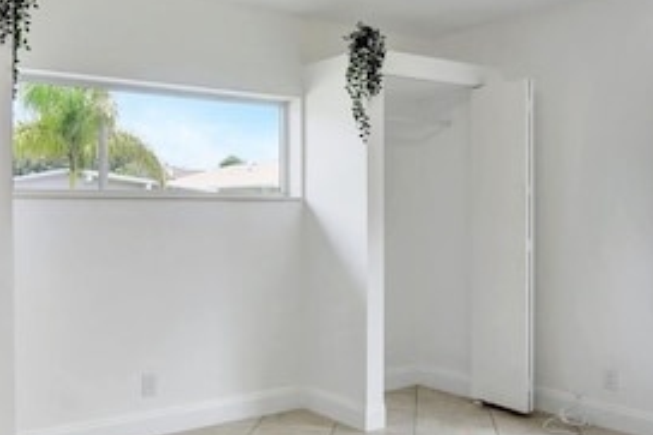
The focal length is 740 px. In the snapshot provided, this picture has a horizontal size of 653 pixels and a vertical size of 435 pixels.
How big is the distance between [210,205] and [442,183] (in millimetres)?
1793

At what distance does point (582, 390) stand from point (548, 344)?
1.13 feet

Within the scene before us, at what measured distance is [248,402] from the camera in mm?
4542

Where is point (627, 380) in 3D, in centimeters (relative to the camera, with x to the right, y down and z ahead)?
(174, 95, 433)

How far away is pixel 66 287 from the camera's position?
12.7ft

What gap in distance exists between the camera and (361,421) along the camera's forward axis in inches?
171

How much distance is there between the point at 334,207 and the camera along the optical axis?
4558 millimetres

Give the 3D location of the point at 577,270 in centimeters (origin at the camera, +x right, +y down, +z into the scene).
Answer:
(153, 33, 460)

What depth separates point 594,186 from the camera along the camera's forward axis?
4.53m

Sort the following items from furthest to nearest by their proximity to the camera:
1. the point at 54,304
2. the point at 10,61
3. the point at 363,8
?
1. the point at 363,8
2. the point at 54,304
3. the point at 10,61

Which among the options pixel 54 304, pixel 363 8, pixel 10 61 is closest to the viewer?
pixel 10 61

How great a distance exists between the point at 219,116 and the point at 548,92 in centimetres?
207

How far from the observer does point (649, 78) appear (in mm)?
4266

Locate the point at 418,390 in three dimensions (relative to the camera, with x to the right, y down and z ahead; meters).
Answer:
(0.66, 1.25, 5.30)

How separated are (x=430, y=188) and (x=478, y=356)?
49.4 inches

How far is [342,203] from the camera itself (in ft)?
14.8

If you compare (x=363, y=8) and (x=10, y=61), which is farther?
(x=363, y=8)

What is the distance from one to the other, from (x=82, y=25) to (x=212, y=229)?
1338 mm

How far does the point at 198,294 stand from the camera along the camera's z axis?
4354 millimetres

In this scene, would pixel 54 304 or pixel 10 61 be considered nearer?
pixel 10 61

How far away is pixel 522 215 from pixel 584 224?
0.37 meters

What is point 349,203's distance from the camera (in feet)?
14.6

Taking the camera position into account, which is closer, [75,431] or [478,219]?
[75,431]
